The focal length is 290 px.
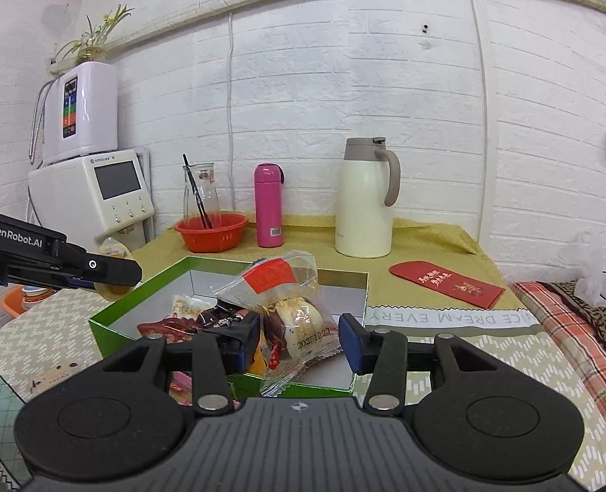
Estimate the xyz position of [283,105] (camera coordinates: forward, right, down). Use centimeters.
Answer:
(68.4, -4.9, -35.9)

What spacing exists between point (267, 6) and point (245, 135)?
391 millimetres

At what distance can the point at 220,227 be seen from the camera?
0.639m

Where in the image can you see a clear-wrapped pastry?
(299, 324)

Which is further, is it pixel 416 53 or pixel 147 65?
pixel 147 65

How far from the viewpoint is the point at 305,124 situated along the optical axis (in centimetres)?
68.9

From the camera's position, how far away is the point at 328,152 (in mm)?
699

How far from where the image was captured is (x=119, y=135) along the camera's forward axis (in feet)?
2.625

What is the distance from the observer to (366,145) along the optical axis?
1.888ft

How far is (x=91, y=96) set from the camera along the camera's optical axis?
1.884ft

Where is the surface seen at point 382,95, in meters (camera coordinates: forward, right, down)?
(0.628, 0.194, -0.368)

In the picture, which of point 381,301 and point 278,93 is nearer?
point 381,301

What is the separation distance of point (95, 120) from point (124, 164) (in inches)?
6.65

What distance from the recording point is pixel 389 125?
647 mm

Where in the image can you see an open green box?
(115,327)

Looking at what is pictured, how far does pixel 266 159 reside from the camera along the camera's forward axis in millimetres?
736

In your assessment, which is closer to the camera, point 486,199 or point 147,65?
point 486,199

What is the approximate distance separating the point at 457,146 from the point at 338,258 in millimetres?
412

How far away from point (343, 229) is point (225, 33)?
0.642 metres
